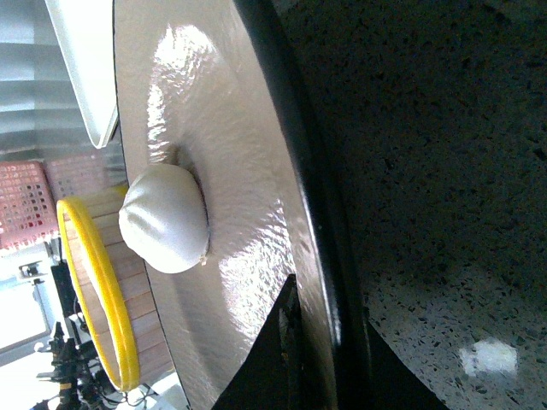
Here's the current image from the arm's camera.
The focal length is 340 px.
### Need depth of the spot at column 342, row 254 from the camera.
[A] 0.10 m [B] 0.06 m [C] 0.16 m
[B] 0.06 m

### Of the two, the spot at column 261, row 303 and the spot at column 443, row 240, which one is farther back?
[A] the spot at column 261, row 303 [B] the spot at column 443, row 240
[A] the spot at column 261, row 303

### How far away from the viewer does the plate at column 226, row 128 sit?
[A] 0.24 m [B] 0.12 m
[B] 0.12 m

